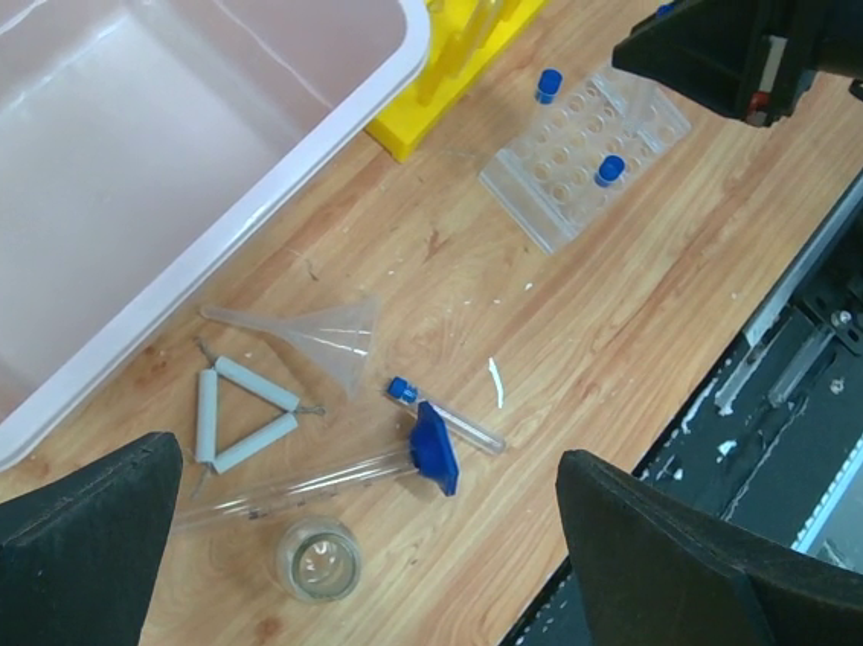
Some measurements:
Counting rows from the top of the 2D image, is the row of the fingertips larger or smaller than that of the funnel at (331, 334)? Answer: Larger.
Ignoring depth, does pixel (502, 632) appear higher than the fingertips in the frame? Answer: No.
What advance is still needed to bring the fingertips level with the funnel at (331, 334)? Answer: About 20.4 cm.
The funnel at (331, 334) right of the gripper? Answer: No.
